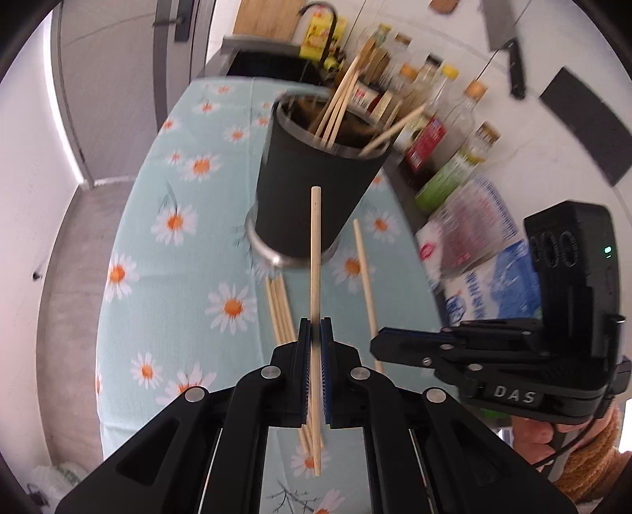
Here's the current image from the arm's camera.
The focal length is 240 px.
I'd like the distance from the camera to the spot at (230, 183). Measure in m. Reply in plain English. In camera coordinates, the spot at (230, 183) has a depth of 0.319 metres.
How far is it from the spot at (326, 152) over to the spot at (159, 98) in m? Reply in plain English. Measured point to point, the spot at (326, 152) and the spot at (159, 98) are 1.286 metres apart.
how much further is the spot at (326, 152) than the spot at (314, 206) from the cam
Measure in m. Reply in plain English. Seen from the camera, the spot at (326, 152) lies further off than the spot at (314, 206) by about 0.021 metres.
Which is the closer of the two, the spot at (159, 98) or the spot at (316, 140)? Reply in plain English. Between the spot at (159, 98) and the spot at (316, 140), the one more in the foreground is the spot at (316, 140).
